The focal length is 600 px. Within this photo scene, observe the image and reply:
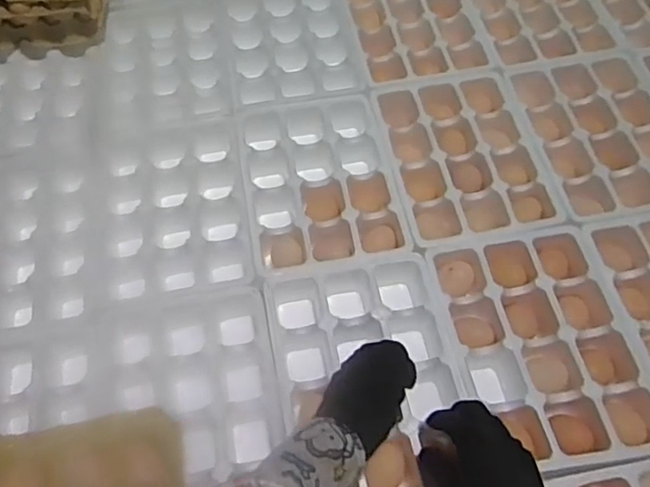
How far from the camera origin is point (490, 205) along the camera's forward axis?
73.8 centimetres

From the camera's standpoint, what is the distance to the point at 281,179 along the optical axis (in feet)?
2.460

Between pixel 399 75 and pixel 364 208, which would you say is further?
pixel 399 75

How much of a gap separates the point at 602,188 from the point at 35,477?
684 millimetres

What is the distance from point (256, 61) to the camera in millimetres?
829

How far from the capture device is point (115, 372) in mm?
642

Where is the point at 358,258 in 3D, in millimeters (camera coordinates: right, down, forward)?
(35, 14, 684)

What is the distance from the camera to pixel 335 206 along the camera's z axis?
2.444 feet

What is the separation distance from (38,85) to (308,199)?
16.74 inches

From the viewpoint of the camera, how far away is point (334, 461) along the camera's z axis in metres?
0.504

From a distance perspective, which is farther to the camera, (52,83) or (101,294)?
(52,83)

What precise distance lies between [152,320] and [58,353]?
107 mm

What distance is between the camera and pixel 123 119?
2.543ft

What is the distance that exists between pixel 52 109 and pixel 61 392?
38.8 centimetres

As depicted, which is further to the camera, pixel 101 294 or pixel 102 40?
pixel 102 40

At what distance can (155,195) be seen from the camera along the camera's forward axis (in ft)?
2.387

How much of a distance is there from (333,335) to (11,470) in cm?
32.6

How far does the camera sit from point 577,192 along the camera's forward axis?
0.782 m

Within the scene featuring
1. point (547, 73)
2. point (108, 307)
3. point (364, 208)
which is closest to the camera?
point (108, 307)

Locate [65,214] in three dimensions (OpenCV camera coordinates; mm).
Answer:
(-326, -37, 719)

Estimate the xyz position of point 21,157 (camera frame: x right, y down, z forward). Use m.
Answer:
(-0.404, -0.114, 0.750)

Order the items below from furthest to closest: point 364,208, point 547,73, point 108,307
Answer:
point 547,73, point 364,208, point 108,307

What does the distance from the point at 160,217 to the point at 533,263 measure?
1.432 feet
